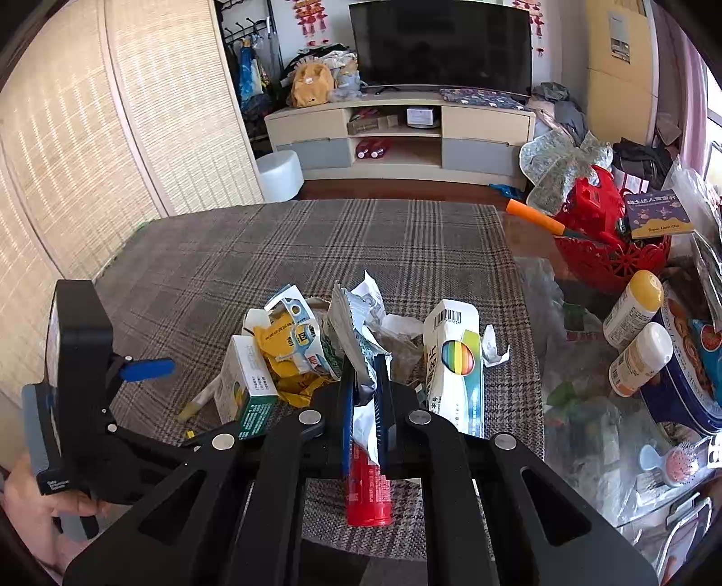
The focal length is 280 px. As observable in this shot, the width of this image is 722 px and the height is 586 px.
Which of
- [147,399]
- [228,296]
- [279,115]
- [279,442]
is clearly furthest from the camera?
[279,115]

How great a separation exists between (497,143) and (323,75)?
1.022 meters

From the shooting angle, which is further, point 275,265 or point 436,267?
point 275,265

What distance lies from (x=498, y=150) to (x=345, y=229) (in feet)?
3.985

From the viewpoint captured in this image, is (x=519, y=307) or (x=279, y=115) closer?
(x=519, y=307)

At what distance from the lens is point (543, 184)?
1.108 m

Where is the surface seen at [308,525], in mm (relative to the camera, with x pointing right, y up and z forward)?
(-45, -198, 176)

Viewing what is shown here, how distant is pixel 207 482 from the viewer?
49 mm

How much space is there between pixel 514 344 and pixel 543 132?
4.911ft

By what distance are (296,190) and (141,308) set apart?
1.183 m

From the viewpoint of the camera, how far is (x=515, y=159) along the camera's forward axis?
117.1 centimetres

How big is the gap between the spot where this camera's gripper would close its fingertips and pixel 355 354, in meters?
0.020

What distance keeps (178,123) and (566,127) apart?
1.901 m

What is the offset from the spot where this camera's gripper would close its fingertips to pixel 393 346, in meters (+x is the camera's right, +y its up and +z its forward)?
(0.034, -0.018, 0.166)

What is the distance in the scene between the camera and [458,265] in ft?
1.213

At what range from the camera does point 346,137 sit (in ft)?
4.458

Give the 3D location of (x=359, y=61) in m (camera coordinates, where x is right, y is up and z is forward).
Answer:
(-0.007, 1.466, 1.272)

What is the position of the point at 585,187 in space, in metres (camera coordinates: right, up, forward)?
(0.332, 0.161, 0.284)

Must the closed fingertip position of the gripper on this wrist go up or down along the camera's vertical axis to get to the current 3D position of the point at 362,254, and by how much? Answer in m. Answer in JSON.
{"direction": "up", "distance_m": 0.099}

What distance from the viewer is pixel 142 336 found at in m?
0.350

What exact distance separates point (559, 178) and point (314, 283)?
1.346m

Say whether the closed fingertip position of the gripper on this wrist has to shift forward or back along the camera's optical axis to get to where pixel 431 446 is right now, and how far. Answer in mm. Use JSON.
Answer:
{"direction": "back", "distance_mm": 64}

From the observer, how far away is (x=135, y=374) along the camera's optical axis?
0.562 feet

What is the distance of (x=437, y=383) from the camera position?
19.2cm

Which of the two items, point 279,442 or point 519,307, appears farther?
point 519,307

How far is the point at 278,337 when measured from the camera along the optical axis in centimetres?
22.1

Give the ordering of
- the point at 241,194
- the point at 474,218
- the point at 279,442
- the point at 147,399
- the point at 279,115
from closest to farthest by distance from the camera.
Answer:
the point at 279,442 < the point at 147,399 < the point at 474,218 < the point at 241,194 < the point at 279,115
